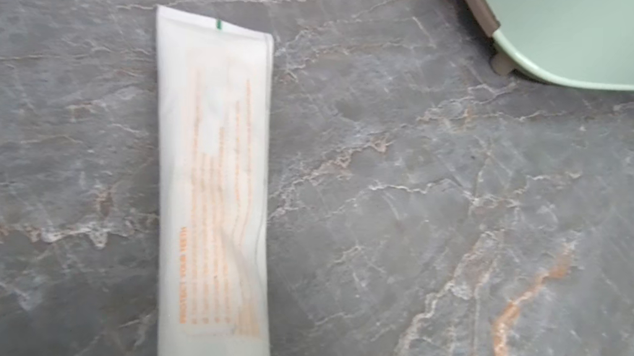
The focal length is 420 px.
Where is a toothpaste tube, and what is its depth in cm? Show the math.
Pixel: (212, 214)
Endpoints: (159, 269), (266, 269)
Apparent span = 266 - 159 = 107 px
True span ≈ 3.2 cm
Distance = focal length * true span / apparent span = 420 * 3.2 / 107 = 12.6 cm
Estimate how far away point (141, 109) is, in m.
0.16
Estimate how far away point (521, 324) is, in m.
0.19
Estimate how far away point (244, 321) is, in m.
0.12
